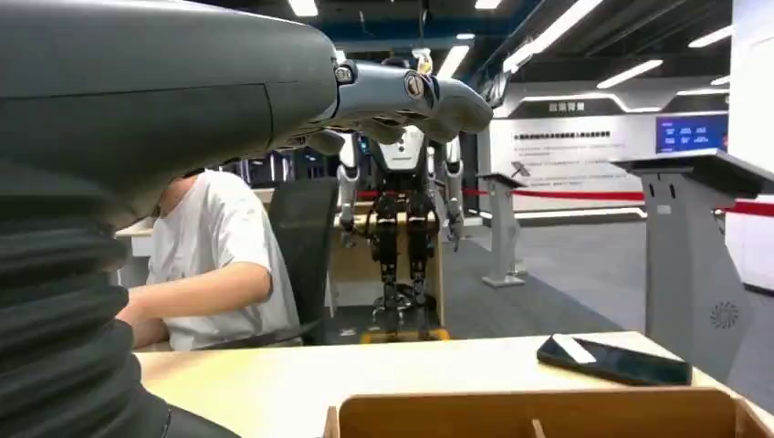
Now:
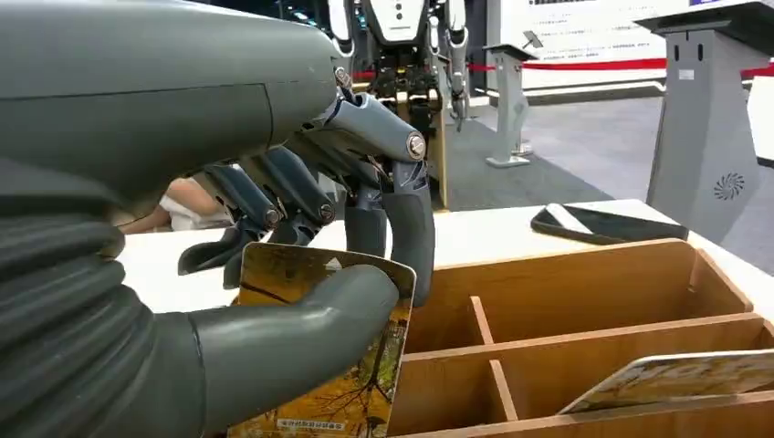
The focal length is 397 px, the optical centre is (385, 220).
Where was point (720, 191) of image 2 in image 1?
[716, 319]
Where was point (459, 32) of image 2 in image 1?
[455, 163]
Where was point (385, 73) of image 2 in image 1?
[387, 197]
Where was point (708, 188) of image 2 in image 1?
[704, 316]
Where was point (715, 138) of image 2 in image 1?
[700, 267]
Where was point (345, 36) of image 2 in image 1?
[351, 164]
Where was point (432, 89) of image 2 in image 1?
[430, 212]
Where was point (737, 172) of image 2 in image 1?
[729, 301]
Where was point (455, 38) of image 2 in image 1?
[452, 168]
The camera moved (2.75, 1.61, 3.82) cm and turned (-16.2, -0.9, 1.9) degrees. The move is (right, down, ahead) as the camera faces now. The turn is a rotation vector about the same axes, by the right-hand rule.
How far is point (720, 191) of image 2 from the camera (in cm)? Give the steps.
In image 1: (716, 319)
Lens distortion: small
Without the rotation = (716, 319) rotated by (16.2, 0.9, -1.9) degrees = (719, 194)
Disparity in y = 194 - 191 = 3 px, too small to triangulate
Depth by eye ≈ 128.4 cm
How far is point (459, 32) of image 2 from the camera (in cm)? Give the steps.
In image 1: (455, 163)
Lens distortion: small
Without the rotation = (455, 163) rotated by (16.2, 0.9, -1.9) degrees = (464, 37)
Disparity in x = 464 - 459 = 5 px, too small to triangulate
Depth by eye ≈ 209.1 cm
